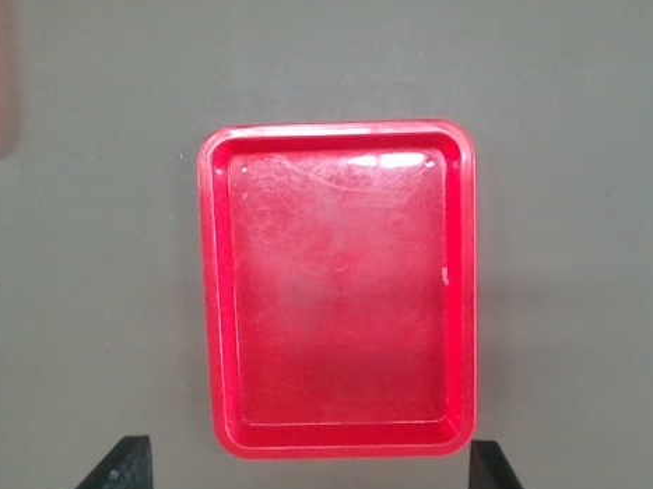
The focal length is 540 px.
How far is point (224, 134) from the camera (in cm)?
51.9
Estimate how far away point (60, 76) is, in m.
0.54
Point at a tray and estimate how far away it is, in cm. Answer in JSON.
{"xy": [337, 289], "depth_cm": 55.9}
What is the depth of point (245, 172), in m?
0.55
